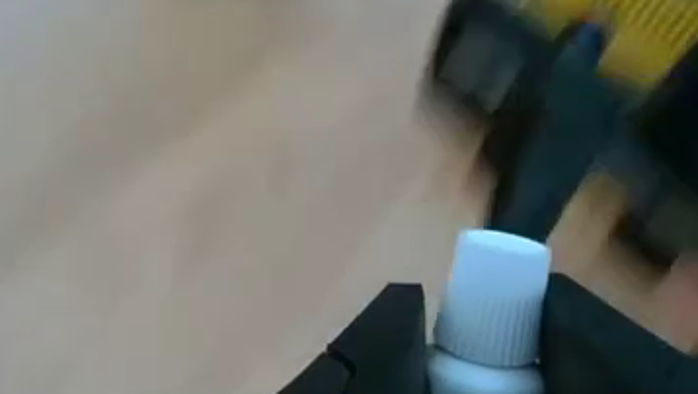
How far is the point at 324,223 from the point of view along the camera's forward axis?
26.9cm

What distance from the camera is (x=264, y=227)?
0.864 ft

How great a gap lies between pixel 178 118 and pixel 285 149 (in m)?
0.049

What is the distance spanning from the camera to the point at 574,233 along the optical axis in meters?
0.286

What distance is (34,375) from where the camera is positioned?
21.7 cm

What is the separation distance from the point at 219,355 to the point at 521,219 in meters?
0.130

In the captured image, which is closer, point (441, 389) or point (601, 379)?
point (601, 379)

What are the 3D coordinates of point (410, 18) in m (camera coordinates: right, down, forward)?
(0.036, -0.103, 0.363)

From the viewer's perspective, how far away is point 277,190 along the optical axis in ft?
0.906

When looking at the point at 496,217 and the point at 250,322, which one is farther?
the point at 250,322

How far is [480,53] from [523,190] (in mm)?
49

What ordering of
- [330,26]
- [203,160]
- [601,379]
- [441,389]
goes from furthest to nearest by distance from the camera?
[330,26]
[203,160]
[441,389]
[601,379]

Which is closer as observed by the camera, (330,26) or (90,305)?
(90,305)

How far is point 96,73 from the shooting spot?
300 millimetres

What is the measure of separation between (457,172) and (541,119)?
145 millimetres

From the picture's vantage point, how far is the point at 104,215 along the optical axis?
0.843 feet

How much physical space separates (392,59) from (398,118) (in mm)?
44

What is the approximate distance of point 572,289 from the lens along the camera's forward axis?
0.096 metres

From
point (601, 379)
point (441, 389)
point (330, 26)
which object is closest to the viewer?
point (601, 379)

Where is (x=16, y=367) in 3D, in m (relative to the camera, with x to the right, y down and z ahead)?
(-0.106, 0.055, 0.218)

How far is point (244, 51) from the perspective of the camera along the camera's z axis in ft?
1.064

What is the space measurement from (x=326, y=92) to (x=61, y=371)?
0.550 ft

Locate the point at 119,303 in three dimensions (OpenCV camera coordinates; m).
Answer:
(-0.080, 0.038, 0.236)
